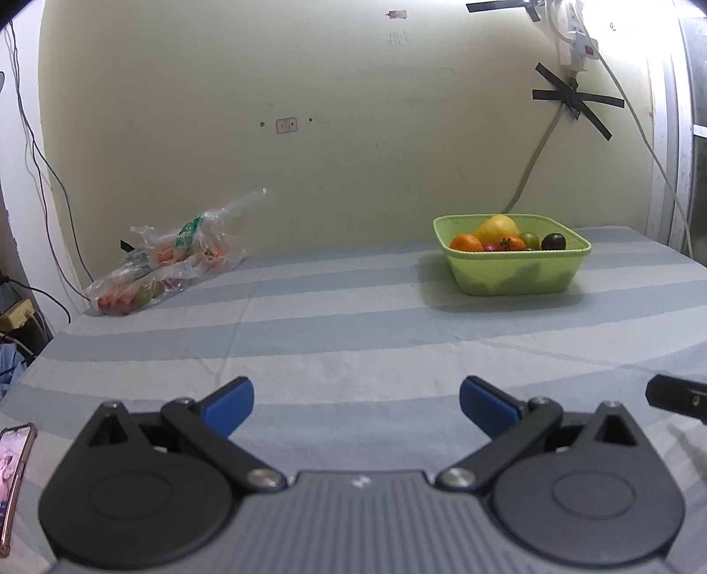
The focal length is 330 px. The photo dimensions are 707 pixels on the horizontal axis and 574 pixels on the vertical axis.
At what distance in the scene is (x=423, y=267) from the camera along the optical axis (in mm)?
422

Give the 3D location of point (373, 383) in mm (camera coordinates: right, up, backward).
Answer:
(10, -60, -241)

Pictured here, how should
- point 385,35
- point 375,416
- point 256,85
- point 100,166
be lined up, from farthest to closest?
point 100,166
point 256,85
point 385,35
point 375,416

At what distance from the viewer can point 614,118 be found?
16.45 inches

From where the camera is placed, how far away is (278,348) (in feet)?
0.97

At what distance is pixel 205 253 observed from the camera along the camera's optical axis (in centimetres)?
48.8

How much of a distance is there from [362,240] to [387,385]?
355mm

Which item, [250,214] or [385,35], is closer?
[385,35]

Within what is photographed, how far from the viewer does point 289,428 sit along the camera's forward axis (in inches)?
8.25

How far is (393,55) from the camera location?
15.73 inches

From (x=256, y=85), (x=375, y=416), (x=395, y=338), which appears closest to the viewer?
(x=375, y=416)

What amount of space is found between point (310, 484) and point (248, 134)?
53.1 cm

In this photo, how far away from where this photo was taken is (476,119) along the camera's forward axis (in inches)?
17.65

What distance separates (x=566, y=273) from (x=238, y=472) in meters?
0.35

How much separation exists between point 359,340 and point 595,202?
1.849 feet

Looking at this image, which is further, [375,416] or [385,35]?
[385,35]

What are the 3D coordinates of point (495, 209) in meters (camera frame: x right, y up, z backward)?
(0.236, 0.164, -0.523)

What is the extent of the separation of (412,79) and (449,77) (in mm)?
60

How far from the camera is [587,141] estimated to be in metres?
0.45

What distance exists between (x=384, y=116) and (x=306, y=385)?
415 mm

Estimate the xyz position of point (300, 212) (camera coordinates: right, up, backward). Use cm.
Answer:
(-9.9, 15.1, -52.5)

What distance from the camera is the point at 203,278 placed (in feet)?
1.57

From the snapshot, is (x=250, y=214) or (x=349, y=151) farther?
(x=250, y=214)
